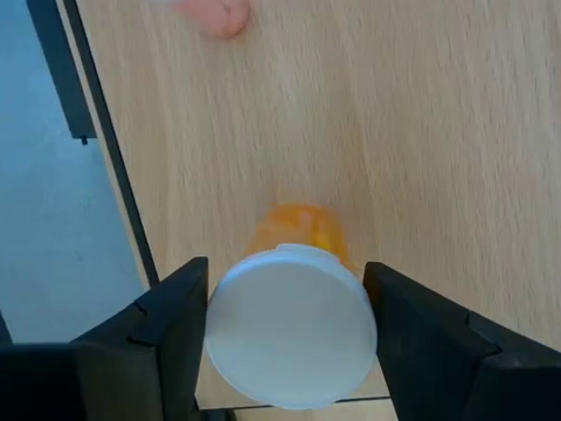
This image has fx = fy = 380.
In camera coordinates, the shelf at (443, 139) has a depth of 6.0 inches.
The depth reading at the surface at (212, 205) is 6.8 inches.
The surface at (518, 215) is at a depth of 6.1 inches.
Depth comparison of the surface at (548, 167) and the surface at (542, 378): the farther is the surface at (548, 167).
